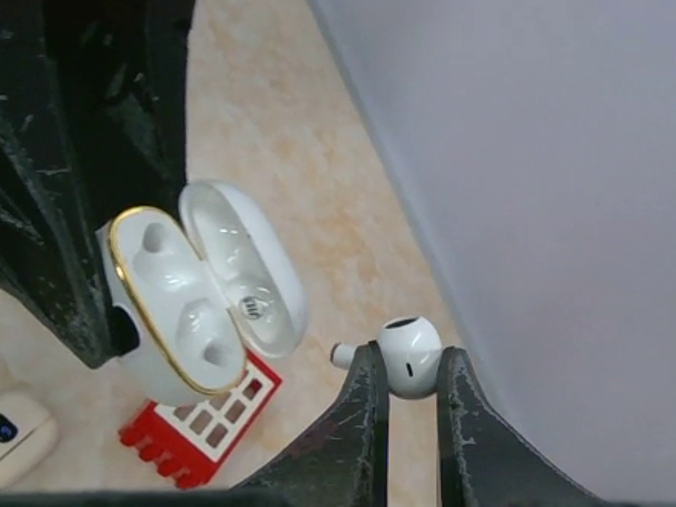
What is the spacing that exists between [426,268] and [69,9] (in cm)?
54.7

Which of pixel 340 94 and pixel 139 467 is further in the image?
pixel 340 94

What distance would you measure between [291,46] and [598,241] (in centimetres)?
37.3

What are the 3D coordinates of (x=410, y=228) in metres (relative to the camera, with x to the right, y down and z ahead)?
(0.082, -0.028, 0.731)

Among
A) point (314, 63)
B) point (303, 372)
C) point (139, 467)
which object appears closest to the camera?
point (139, 467)

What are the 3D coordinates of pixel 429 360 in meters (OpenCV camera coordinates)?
(0.019, 0.022, 0.135)

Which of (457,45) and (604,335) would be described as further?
(457,45)

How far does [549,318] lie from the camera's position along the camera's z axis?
0.651 meters

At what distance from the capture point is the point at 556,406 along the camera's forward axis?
2.178 feet

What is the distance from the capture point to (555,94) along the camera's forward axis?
598 millimetres

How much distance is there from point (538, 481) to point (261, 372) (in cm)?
44.1

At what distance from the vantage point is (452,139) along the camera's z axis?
694 millimetres

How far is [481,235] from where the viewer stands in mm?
690

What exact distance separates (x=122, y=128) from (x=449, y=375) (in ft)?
0.386

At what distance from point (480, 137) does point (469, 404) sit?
1.949 feet

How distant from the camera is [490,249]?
68.5cm

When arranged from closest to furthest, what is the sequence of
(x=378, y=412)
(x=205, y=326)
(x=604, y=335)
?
1. (x=378, y=412)
2. (x=205, y=326)
3. (x=604, y=335)

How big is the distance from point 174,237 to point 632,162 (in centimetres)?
48.4

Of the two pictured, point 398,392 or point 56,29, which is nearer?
point 398,392

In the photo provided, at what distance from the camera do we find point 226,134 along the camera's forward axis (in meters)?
0.618

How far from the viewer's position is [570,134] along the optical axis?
59.4 cm

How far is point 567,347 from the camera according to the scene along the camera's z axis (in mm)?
642

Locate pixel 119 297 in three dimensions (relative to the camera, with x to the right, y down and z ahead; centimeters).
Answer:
(-5.4, 1.1, 17.6)
